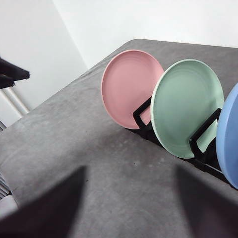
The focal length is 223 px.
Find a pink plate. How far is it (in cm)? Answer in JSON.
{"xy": [131, 86], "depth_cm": 58.8}
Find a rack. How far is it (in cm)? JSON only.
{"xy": [211, 156], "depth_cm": 45.7}
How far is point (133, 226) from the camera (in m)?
0.41
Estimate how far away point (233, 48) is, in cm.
74.1
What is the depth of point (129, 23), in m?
1.05
